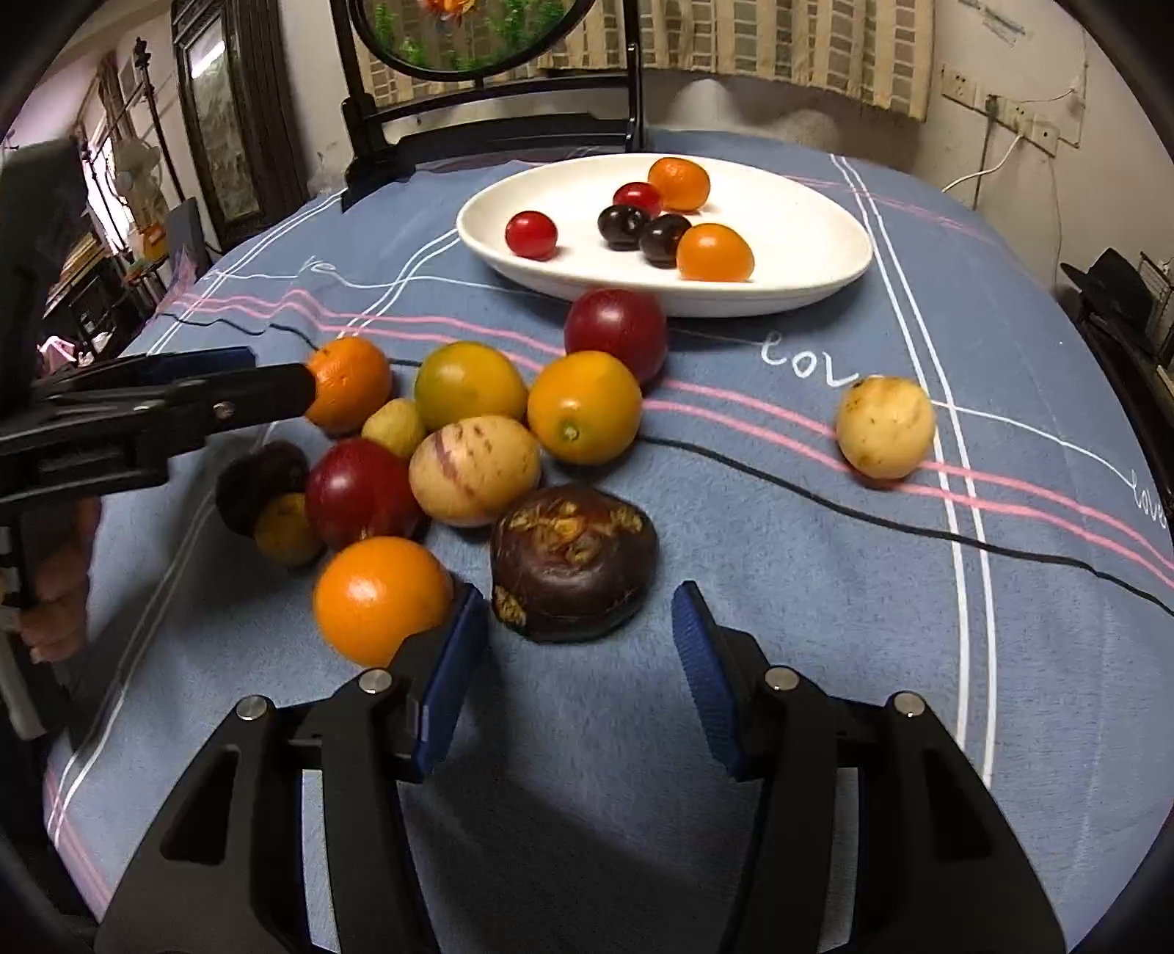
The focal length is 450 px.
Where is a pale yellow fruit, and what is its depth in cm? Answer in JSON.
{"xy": [886, 428], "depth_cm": 12.3}
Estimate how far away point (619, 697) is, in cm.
10.8
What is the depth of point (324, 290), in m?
0.259
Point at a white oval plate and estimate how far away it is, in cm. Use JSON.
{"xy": [793, 243], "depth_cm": 23.8}
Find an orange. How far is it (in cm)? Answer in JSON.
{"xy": [382, 599], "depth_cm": 9.9}
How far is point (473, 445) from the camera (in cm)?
12.0
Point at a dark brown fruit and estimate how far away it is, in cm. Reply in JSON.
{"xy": [573, 562], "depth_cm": 11.0}
